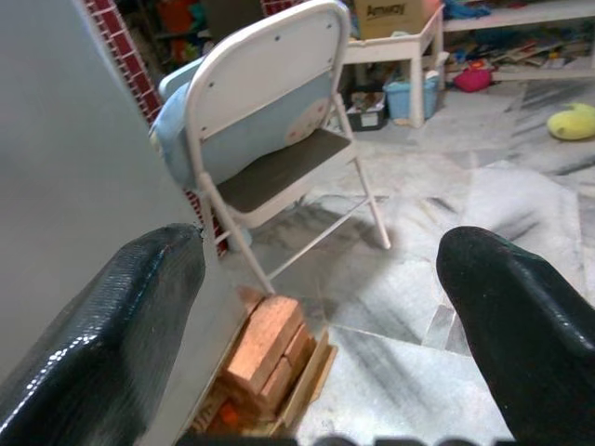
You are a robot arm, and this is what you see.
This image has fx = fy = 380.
Compare the depth of the surface at (355, 354) and the surface at (490, 221); which is closer to the camera? Tell me briefly.
=> The surface at (355, 354), I think.
Compare the depth of the surface at (310, 296) and the surface at (326, 58); which is closer to the camera? Tell me briefly.
=> The surface at (326, 58), I think.
Compare the depth of the surface at (215, 132) and the surface at (147, 79); which is closer to the camera? Tell me briefly.
=> The surface at (215, 132), I think.
Need depth of the surface at (201, 378) from the camera. Use m. A rough figure will do. Tell me briefly.
=> Close to 0.72 m.
What distance separates the surface at (326, 58) from the surface at (201, 378) in m? A rough figure will do. Tell me briefly.
=> The distance is about 0.73 m.
